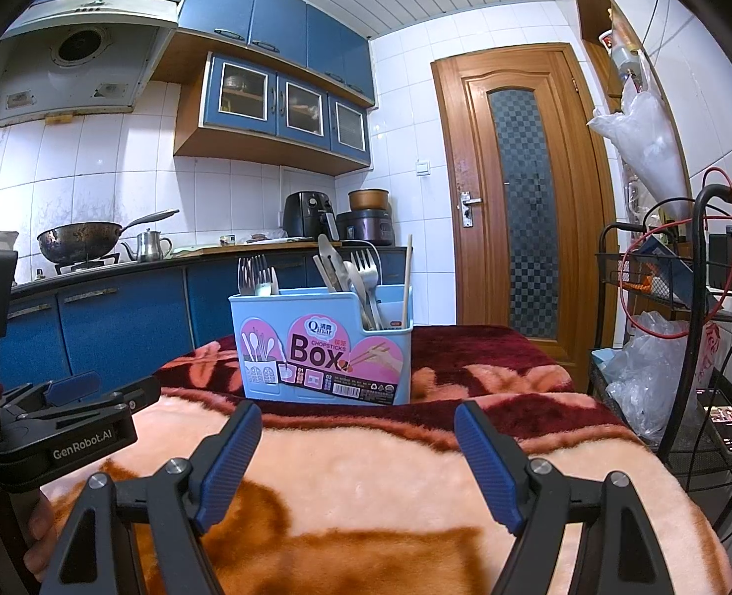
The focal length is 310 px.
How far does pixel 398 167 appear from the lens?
1666 mm

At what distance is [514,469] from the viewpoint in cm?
6.9

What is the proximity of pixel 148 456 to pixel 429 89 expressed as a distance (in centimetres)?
194.0

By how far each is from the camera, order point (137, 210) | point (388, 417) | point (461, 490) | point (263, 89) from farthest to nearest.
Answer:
point (263, 89) → point (137, 210) → point (388, 417) → point (461, 490)

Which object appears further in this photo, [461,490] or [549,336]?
[549,336]

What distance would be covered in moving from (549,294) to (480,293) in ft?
1.150

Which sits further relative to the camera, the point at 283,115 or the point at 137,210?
the point at 283,115

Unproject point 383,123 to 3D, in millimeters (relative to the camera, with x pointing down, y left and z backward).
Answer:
(-1082, -117, -1670)

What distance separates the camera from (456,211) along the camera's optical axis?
148.1 cm

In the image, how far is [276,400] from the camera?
0.986 ft

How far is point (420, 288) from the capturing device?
170.6cm

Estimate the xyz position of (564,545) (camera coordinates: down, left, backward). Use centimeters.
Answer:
(12.3, -10.5, -9.0)

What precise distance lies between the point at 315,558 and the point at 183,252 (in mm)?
1248

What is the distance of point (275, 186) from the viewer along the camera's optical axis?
1.554 m

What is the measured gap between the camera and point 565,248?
1.197 meters

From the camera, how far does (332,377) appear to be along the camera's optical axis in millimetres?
284

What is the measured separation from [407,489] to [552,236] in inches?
55.99

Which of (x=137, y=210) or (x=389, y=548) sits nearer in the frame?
(x=389, y=548)

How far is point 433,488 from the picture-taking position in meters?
0.158

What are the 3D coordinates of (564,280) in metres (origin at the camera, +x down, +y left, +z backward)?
(-0.100, -0.932, -1.218)

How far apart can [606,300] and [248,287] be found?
1.472 meters

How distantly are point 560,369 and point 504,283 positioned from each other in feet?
3.751

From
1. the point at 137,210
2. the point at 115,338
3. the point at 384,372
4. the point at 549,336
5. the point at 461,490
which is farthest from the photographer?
the point at 549,336
